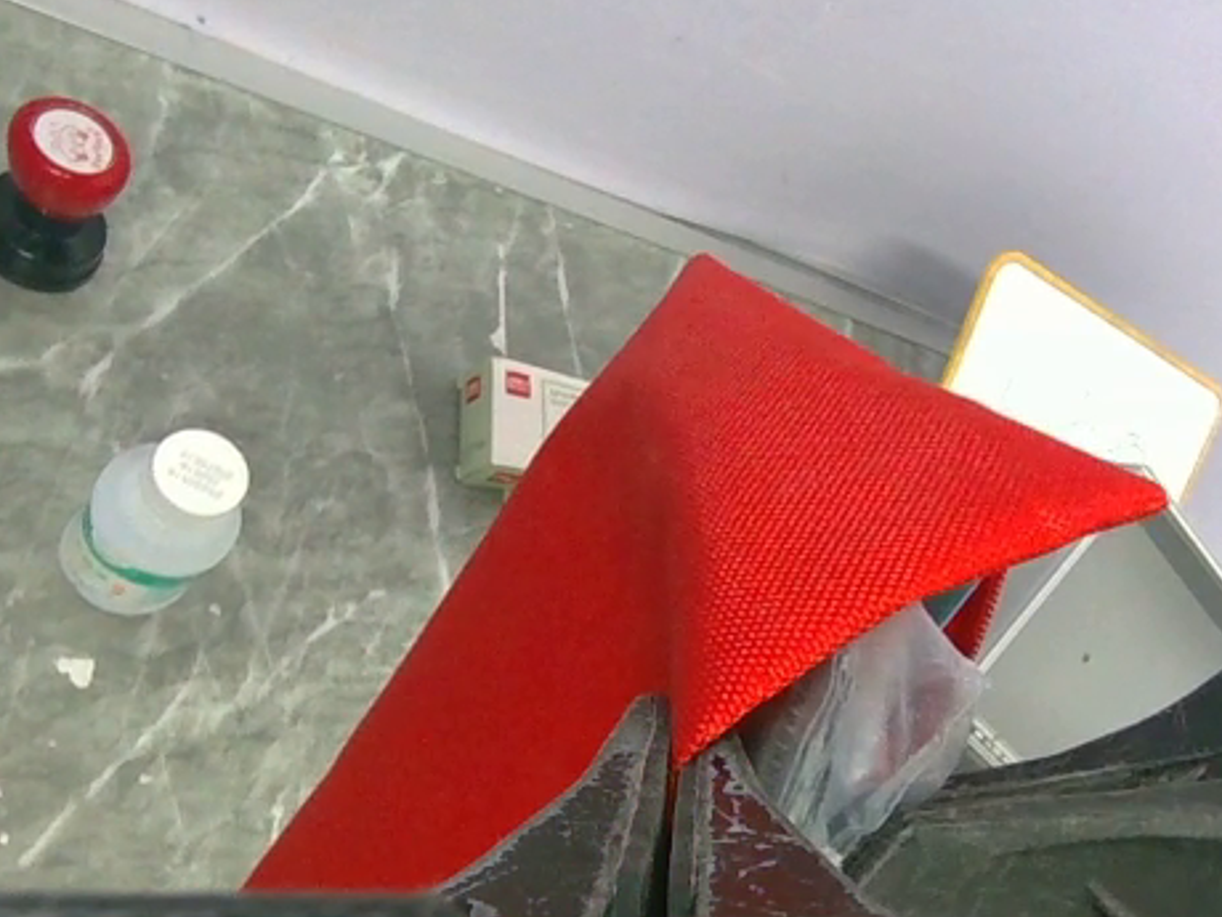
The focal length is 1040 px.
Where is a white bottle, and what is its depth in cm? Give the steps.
Position in the image: (160, 522)
Edges: (105, 468), (207, 569)
Size in the image = sqrt((207 - 105)^2 + (569 - 468)^2) = 144 px
Real size: about 4.4 cm
Depth = focal length * real size / size in the image = 1040 * 4.4 / 144 = 31.8 cm
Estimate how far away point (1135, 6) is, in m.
0.504
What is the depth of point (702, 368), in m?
0.179
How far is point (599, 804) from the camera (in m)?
0.104
